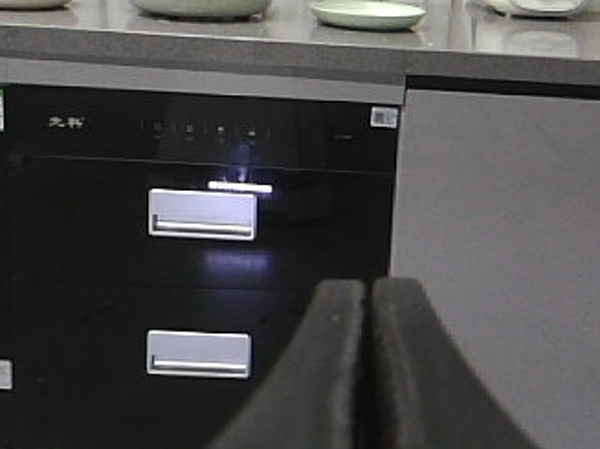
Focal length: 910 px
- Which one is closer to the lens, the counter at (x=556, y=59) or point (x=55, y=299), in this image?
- the counter at (x=556, y=59)
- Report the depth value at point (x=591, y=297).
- 1.45 m
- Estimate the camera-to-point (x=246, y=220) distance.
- 1.44 m
